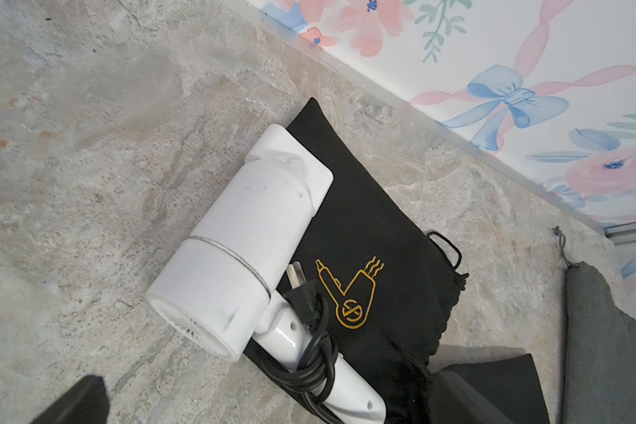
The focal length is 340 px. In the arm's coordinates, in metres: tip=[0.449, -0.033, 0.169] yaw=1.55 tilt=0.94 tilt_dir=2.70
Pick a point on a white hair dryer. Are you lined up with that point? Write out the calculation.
White hair dryer: pixel (212, 293)
Where the gripper would land if it went straight down: (158, 357)
Gap right in the picture: about 0.011 m
Gap up in the picture: about 0.032 m
Picture right, in the arm's axes = (cos(yaw), sin(yaw)) = (cos(1.55), sin(1.55)) = (0.021, 1.000)
Picture up, in the arm's axes = (-sin(yaw), cos(yaw)) = (-1.000, 0.021)
Move = gap right * picture right + gap up * picture up = 0.011 * (0.021, 1.000) + 0.032 * (-1.000, 0.021) = (-0.032, 0.012) m
Target = tip + move = (0.449, -0.033) + (-0.032, 0.012) = (0.417, -0.021) m
Distance to move = sqrt((-0.032)^2 + 0.012^2) = 0.034 m
Lined up (within 0.02 m)? 0.034 >= 0.02, so no
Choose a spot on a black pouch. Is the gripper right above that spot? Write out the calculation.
Black pouch: pixel (393, 285)
Where the gripper would land if it went straight down: (158, 357)
Gap right in the picture: about 0.208 m
Gap up in the picture: about 0.052 m
Picture right, in the arm's axes = (cos(yaw), sin(yaw)) = (cos(1.55), sin(1.55)) = (0.021, 1.000)
Picture up, in the arm's axes = (-sin(yaw), cos(yaw)) = (-1.000, 0.021)
Move = gap right * picture right + gap up * picture up = 0.208 * (0.021, 1.000) + 0.052 * (-1.000, 0.021) = (-0.048, 0.209) m
Target = tip + move = (0.449, -0.033) + (-0.048, 0.209) = (0.401, 0.176) m
Distance to move = sqrt((-0.048)^2 + 0.209^2) = 0.214 m
Lined up (within 0.02 m)? 0.214 >= 0.02, so no
